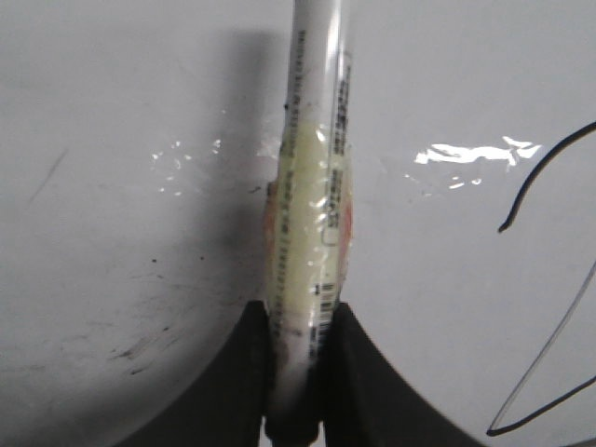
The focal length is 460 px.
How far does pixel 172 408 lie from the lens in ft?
0.22

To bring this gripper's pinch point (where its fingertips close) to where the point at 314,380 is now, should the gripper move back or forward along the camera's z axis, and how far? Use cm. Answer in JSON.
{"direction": "back", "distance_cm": 1.9}

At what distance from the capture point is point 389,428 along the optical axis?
6.6 centimetres

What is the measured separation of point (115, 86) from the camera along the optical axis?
0.12m

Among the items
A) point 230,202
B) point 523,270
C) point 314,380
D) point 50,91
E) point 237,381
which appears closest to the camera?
point 237,381

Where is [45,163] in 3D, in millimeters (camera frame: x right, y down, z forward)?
(-67, -11, 122)

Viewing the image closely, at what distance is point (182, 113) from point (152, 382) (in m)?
0.08

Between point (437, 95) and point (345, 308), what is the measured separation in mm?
90

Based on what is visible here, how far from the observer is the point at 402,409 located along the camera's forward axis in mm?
71

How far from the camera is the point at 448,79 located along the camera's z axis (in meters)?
0.16

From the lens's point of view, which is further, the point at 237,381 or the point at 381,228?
the point at 381,228

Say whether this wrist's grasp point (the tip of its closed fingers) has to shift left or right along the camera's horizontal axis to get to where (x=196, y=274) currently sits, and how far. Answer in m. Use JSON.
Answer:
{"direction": "left", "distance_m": 0.031}

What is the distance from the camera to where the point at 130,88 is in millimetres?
126

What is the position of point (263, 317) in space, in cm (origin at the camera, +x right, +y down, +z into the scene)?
(-0.8, 2.5, 10.1)

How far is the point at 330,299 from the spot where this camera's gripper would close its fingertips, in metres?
0.02

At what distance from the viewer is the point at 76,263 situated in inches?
5.05

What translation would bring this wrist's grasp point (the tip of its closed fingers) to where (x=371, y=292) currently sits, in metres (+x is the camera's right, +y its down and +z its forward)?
(0.026, -0.002, 0.047)

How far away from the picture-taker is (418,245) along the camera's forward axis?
16.8 centimetres

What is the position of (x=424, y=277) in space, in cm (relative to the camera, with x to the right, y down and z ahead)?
(4.7, 2.7, 17.0)

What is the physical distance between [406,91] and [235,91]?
0.06 m

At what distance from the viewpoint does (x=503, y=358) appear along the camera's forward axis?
0.621 ft

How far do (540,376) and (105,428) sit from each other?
0.17m

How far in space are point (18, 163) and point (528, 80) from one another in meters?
0.17

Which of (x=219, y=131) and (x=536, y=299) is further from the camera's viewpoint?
(x=536, y=299)

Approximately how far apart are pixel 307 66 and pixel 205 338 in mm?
92

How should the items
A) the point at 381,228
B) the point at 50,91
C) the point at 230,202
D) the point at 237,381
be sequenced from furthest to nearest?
the point at 381,228, the point at 230,202, the point at 50,91, the point at 237,381

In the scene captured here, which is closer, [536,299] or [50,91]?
[50,91]
